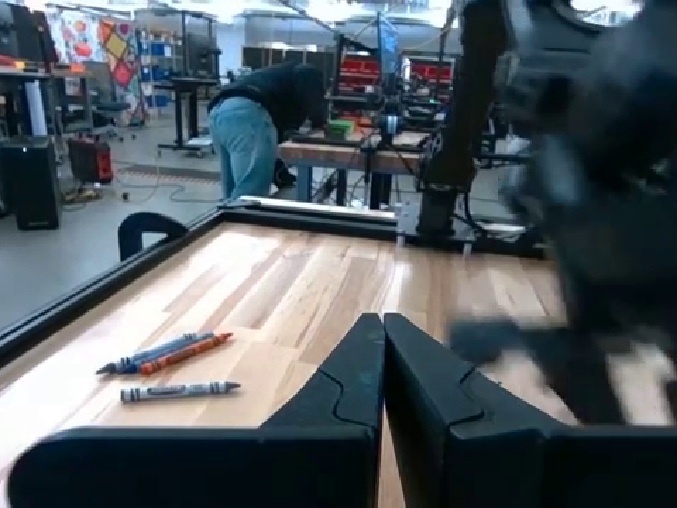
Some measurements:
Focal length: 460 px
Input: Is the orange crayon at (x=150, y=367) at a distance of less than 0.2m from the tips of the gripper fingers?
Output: No.
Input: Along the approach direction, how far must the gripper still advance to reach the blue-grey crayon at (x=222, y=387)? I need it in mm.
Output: I'd say 220mm.
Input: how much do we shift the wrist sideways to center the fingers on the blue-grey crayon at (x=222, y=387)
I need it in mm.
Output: 111mm left, approximately.
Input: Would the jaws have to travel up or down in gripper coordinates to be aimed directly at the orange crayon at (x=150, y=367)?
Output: Go down.
